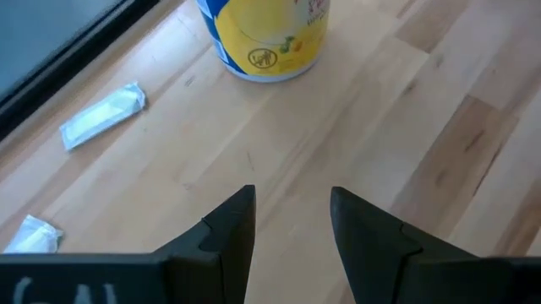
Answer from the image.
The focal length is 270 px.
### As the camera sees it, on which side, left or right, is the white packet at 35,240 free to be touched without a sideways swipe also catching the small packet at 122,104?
Left

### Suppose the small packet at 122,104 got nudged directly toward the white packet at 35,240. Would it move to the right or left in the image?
Left

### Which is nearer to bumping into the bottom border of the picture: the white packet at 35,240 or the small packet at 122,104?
The white packet

